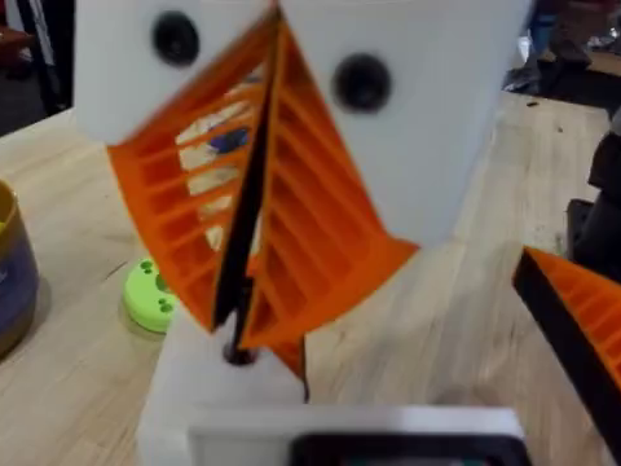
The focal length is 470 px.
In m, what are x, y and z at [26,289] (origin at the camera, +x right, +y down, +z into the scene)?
(-0.205, 0.041, 0.335)

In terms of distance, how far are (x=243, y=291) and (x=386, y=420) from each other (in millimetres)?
76

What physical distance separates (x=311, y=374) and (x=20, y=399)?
19.7cm

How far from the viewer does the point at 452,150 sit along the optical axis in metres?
0.102

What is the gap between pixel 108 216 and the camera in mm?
486

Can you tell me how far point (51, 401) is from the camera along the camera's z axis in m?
0.308

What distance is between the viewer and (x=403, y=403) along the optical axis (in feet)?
1.078

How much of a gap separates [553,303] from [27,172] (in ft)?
1.861

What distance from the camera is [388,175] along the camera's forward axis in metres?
0.108

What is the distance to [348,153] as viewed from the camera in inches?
4.41

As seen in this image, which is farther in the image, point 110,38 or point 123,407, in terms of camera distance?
point 123,407

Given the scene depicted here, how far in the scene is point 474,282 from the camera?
1.436ft

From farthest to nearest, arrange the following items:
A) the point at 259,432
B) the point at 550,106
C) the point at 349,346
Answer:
the point at 550,106 → the point at 349,346 → the point at 259,432

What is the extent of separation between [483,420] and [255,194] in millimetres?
79

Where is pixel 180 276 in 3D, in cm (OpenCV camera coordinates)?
(-4.0, 1.3, 14.5)

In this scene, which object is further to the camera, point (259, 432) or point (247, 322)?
point (247, 322)

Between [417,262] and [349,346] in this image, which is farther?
[417,262]

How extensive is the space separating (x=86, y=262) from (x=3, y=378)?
0.128 m

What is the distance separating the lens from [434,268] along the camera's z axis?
451 millimetres

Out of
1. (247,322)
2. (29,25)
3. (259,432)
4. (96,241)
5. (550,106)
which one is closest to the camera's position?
(259,432)

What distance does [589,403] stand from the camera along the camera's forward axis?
15.6cm

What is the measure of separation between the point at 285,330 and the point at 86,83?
86 mm

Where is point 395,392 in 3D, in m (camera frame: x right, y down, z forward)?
(0.060, 0.114, 0.335)
